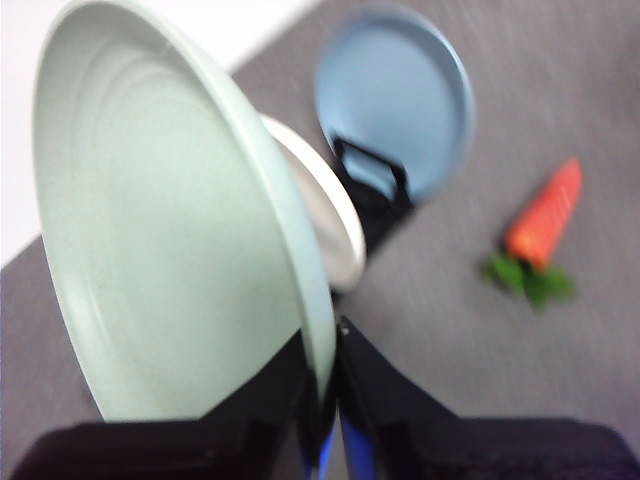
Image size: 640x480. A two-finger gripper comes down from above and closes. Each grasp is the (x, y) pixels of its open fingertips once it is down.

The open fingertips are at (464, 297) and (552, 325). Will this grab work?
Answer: No

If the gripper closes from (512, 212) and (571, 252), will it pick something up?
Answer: Yes

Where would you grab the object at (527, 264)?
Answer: [[513, 217], [571, 235]]

